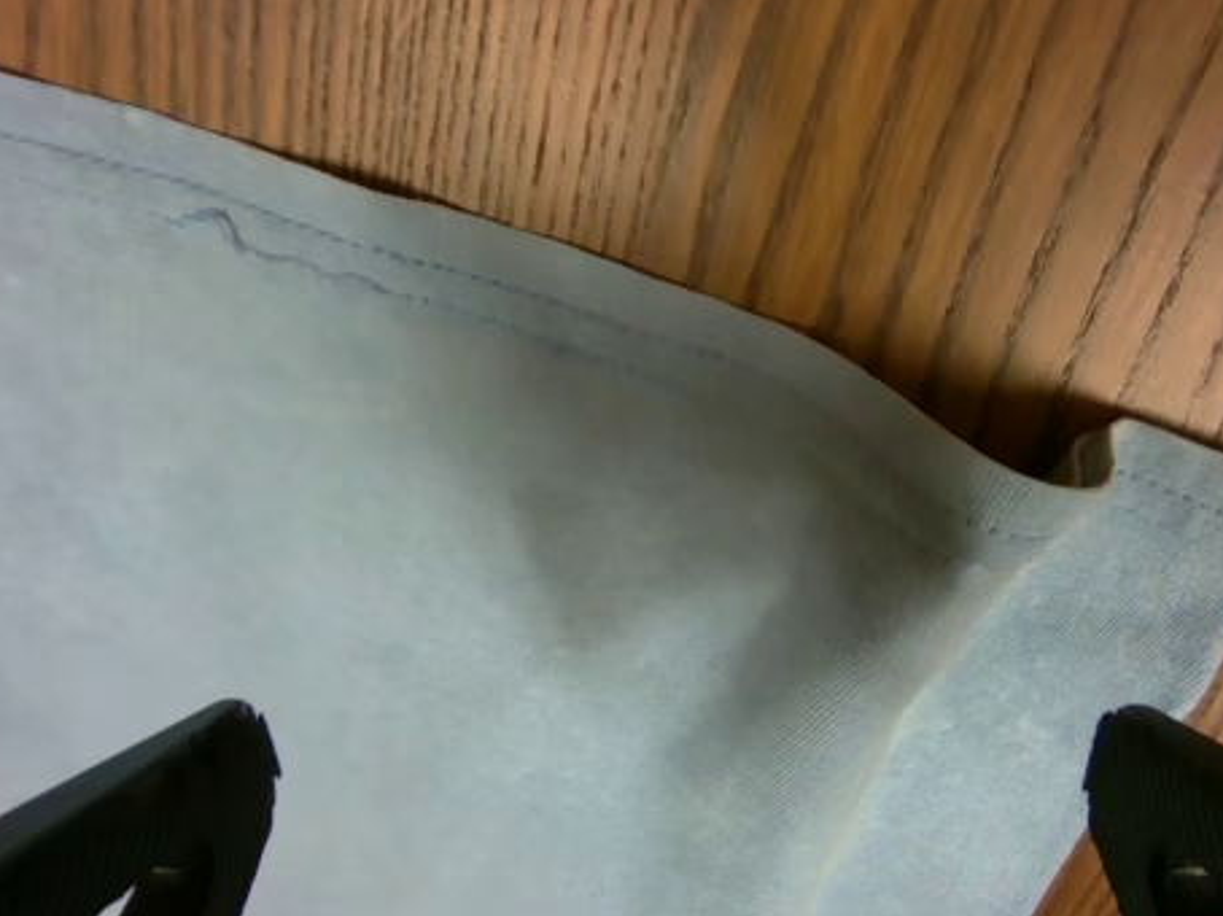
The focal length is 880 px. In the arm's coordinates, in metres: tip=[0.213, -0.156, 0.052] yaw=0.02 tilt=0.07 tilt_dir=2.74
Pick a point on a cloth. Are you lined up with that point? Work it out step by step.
Cloth: pixel (294, 448)
Where the gripper would land: (704, 493)
Error right in the picture ≈ -0.074 m
Error up in the picture ≈ 0.004 m
Picture right, in the arm's axes = (cos(yaw), sin(yaw)) = (cos(0.02), sin(0.02)) = (1.000, 0.020)
Picture up, in the arm's axes = (-sin(yaw), cos(yaw)) = (-0.020, 1.000)
Move = error right × picture right + error up × picture up = -0.074 × (1.000, 0.020) + 0.004 × (-0.020, 1.000) = (-0.074, 0.003) m
New position = tip + move = (0.213, -0.156) + (-0.074, 0.003) = (0.139, -0.153) m
Length of the move = √((-0.074)² + 0.003²) = 0.074 m
Lined up (within 0.02 m)? 0.074 ≥ 0.02, so no
